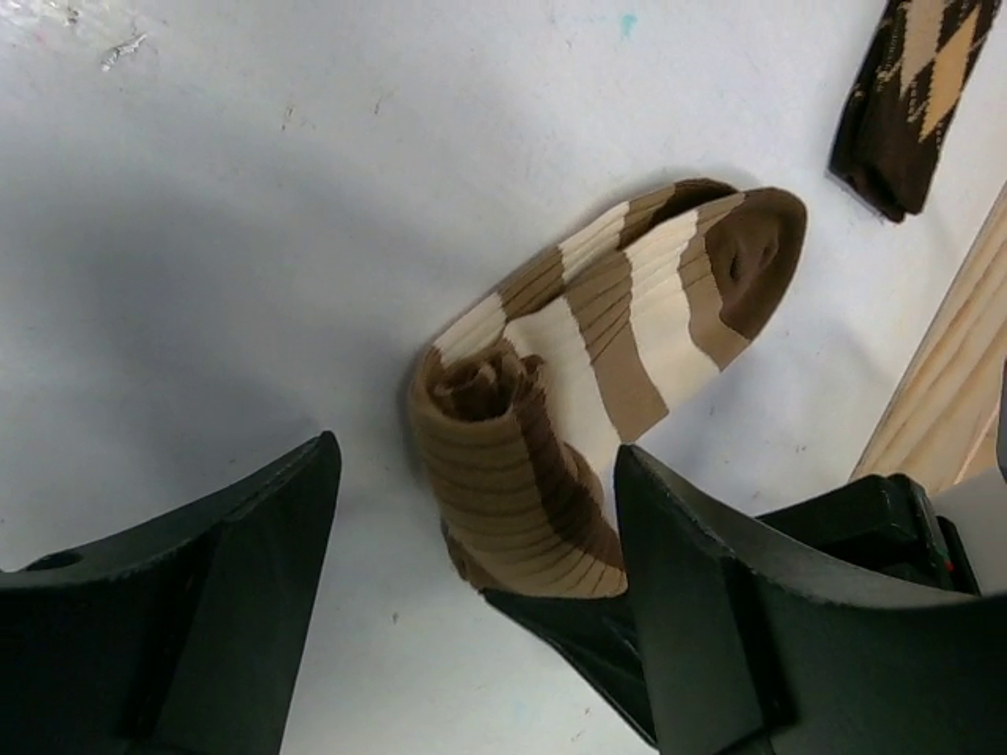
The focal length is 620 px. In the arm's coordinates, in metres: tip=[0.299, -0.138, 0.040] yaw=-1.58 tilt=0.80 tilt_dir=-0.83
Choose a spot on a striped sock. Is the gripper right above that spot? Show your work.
Striped sock: at (631, 332)
Going straight down, the gripper lands at: (455, 440)
Error right in the image ≈ 0.075 m
Error up in the image ≈ 0.013 m
Image right, in the arm's axes = (cos(yaw), sin(yaw)) = (cos(-1.58), sin(-1.58)) = (-0.009, -1.000)
Image up, in the arm's axes = (-sin(yaw), cos(yaw)) = (1.000, -0.009)
Move = error right × image right + error up × image up = 0.075 × (-0.009, -1.000) + 0.013 × (1.000, -0.009) = (0.012, -0.075) m
Goal = tip + move = (0.299, -0.138) + (0.012, -0.075) = (0.311, -0.213) m
Length of the move = √(0.012² + (-0.075)²) = 0.076 m
Lined up (within 0.02 m)? 0.076 ≥ 0.02, so no
